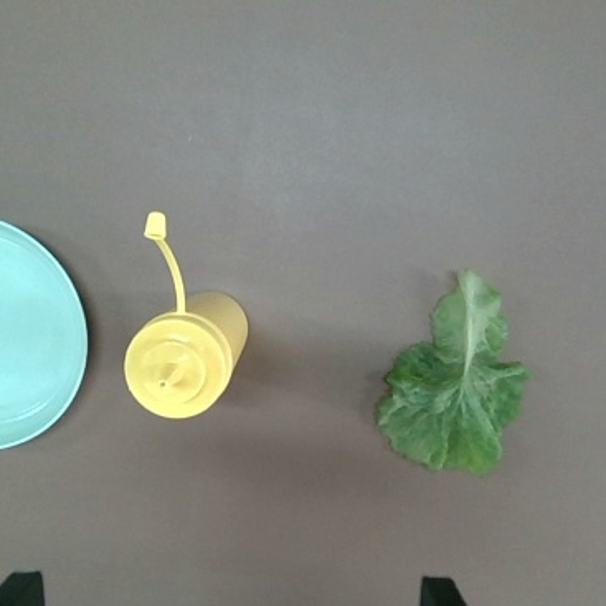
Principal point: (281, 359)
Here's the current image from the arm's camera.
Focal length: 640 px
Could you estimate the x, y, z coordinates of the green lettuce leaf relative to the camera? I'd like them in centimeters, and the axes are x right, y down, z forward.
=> (13.7, 4.5, 53.6)
